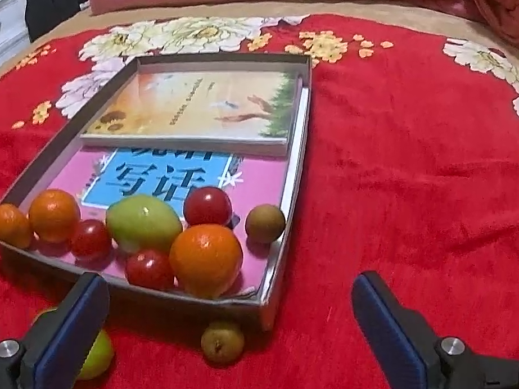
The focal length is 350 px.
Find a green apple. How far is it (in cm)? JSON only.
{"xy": [140, 222], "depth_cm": 20.1}
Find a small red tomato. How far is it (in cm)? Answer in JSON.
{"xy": [147, 268], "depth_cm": 18.5}
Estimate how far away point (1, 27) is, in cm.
118.5
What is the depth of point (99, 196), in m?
0.273
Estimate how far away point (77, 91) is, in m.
0.416
